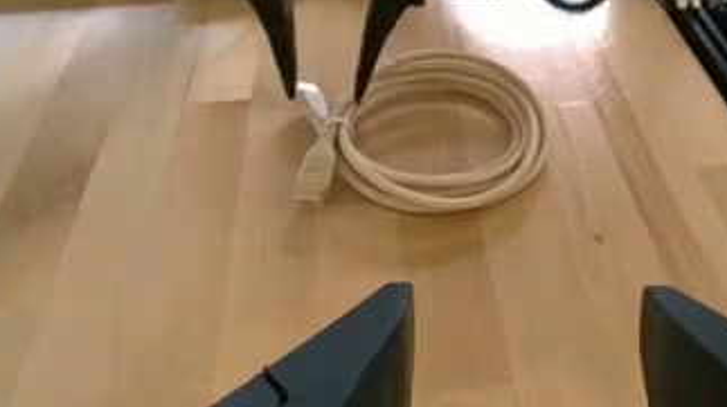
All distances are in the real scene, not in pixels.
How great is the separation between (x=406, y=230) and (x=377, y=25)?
0.118 meters

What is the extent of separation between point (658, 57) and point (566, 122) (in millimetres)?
113

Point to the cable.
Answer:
[449,133]

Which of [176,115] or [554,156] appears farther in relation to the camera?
[176,115]

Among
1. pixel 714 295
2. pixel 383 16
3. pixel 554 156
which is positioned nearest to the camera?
pixel 714 295

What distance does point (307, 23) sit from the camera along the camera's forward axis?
59.2 cm

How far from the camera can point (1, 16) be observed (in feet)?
2.072

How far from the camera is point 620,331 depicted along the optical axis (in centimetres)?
35.4

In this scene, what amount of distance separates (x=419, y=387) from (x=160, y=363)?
12.7cm

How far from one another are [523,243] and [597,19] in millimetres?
261

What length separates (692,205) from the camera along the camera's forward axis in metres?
0.412

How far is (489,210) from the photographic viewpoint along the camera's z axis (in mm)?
423

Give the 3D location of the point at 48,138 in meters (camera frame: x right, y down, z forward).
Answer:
(-0.206, -0.043, 0.509)

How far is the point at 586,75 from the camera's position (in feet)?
1.689

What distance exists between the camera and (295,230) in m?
0.427

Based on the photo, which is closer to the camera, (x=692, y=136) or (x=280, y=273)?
(x=280, y=273)

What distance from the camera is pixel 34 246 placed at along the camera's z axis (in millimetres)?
437

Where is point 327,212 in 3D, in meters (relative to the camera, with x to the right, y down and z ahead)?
(-0.020, 0.005, 0.436)
